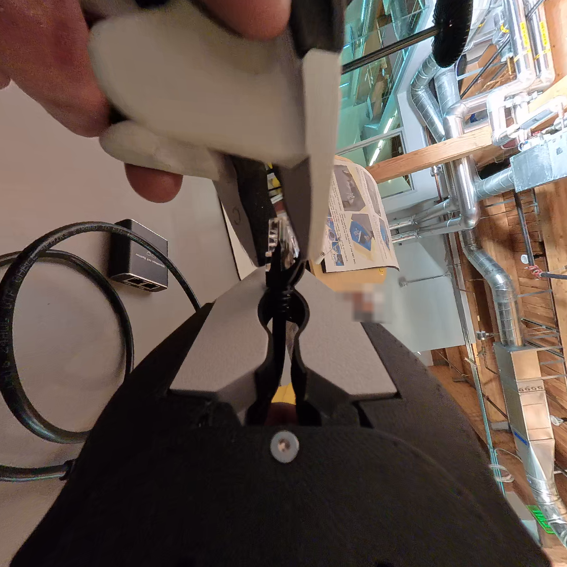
nearest to cam (the spot at column 29, row 109|the spot at column 475, row 291): the spot at column 29, row 109
the spot at column 522, row 141 z distance from camera: 201.8 centimeters
sensor-to-spot at column 291, row 303 distance: 10.5 centimeters
the spot at column 485, row 121 vs the spot at column 290, row 267 depth delta: 257.1 centimeters
camera depth of the spot at column 5, row 75: 7.1 centimeters
line length the spot at column 485, row 121 to the spot at column 290, row 267: 387.6 centimeters
